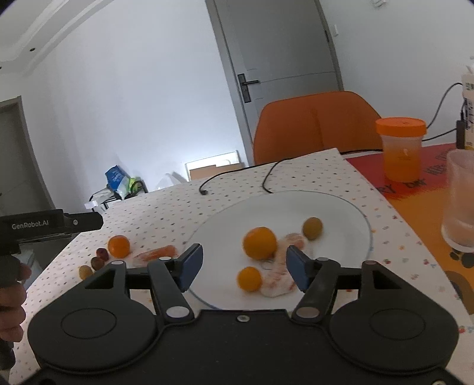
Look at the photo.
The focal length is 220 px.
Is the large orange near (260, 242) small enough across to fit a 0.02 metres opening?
nope
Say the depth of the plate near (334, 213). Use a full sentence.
Judging by eye, the plate near (334, 213) is 0.257 metres from the camera.
